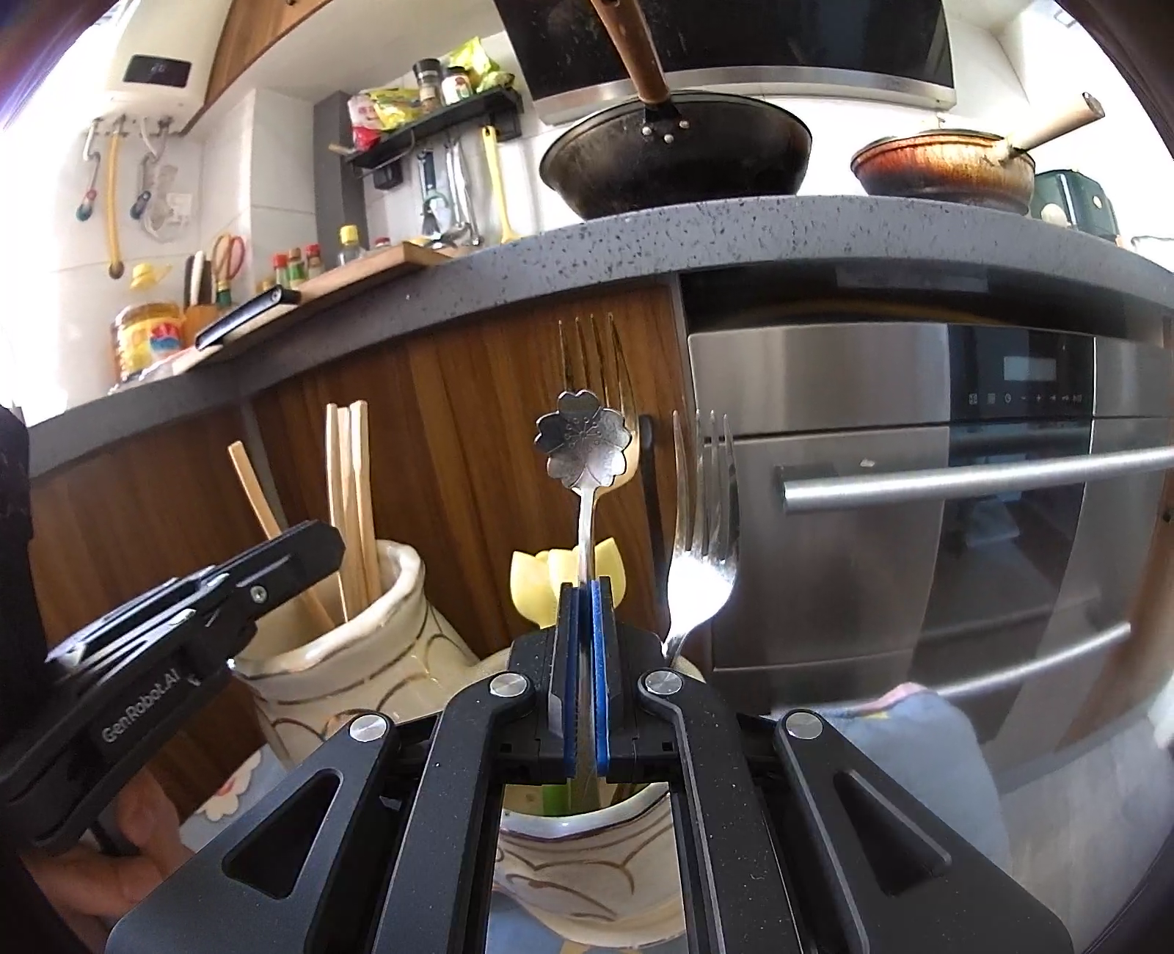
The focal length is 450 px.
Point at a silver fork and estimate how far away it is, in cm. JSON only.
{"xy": [703, 568], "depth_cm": 13.1}
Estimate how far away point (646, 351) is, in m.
0.301
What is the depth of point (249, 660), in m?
0.097
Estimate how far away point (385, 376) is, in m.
0.356
